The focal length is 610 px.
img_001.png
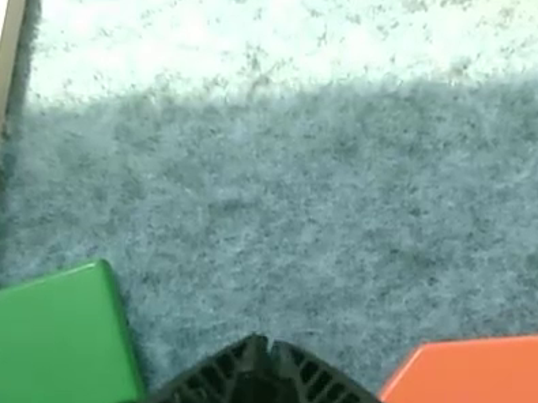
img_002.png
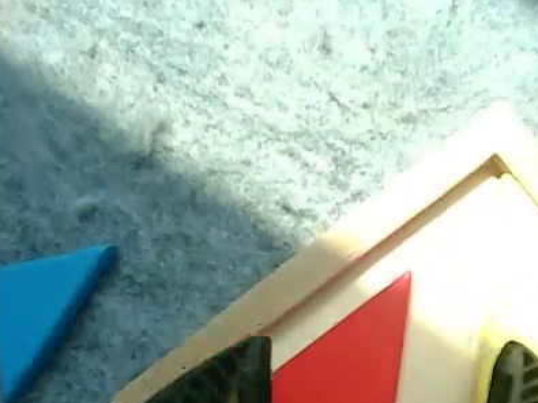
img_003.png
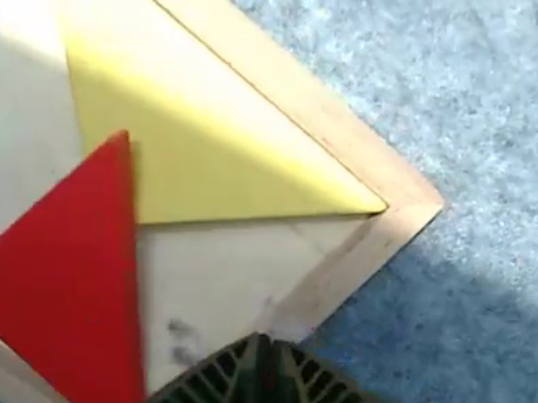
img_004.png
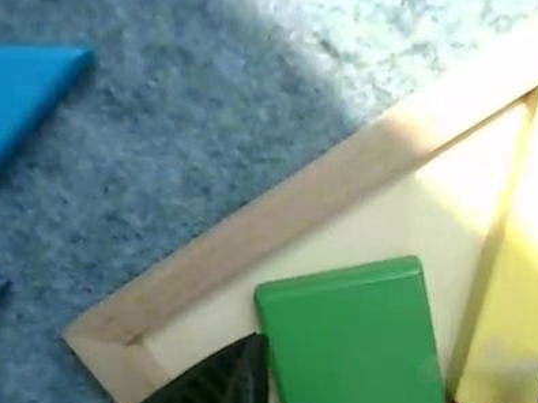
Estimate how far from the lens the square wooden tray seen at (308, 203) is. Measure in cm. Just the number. 12.5
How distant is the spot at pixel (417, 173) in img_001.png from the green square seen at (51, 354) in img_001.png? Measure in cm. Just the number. 9.7
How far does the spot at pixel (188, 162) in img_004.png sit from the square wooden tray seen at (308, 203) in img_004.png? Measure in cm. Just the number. 2.7
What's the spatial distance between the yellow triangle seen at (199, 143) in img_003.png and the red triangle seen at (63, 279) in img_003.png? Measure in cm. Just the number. 4.8
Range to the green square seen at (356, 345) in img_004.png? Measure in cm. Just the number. 12.7
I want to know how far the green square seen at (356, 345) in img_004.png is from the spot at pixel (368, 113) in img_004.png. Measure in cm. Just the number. 4.8
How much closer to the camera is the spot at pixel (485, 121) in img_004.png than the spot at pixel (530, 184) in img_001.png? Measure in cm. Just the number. 3.0
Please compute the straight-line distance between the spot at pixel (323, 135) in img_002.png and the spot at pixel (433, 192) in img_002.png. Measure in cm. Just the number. 3.2
